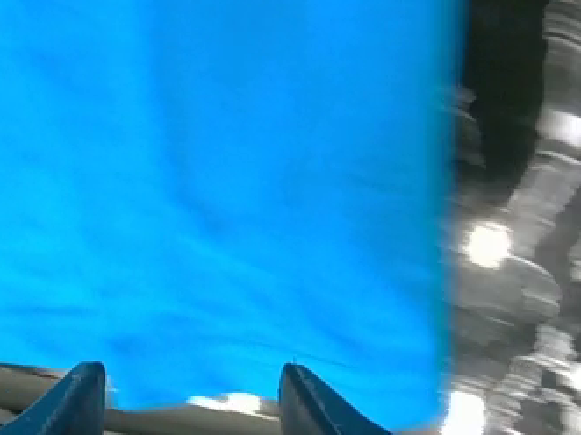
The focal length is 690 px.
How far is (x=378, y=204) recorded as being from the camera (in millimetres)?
179

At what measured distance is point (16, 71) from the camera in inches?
7.42

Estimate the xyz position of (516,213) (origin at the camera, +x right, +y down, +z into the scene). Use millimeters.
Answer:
(54, -1, 176)

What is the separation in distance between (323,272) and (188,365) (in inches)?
2.09

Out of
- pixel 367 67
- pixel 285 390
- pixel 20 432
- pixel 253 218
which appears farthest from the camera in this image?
pixel 253 218

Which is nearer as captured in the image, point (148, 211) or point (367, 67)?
point (367, 67)

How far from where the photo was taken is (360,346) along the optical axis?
0.195 m

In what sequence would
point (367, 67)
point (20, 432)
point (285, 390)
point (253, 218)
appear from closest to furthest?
1. point (20, 432)
2. point (285, 390)
3. point (367, 67)
4. point (253, 218)

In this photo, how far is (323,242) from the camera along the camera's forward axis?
0.614 feet

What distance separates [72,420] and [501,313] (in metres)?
0.123

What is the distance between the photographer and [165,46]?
0.174 m

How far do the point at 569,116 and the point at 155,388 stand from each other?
13.6cm

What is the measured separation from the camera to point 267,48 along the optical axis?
0.169m

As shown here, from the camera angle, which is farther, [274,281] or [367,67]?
[274,281]

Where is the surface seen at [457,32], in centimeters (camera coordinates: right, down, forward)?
(3.6, -4.0, 16.2)

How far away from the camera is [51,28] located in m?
0.180

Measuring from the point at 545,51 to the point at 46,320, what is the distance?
0.166 metres

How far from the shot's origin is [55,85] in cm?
18.6

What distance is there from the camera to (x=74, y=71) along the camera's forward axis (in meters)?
0.183

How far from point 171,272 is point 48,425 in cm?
10.2

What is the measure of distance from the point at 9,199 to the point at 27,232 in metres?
0.012

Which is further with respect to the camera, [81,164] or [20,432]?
[81,164]

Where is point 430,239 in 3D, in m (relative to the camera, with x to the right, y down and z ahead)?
(0.035, 0.006, 0.181)
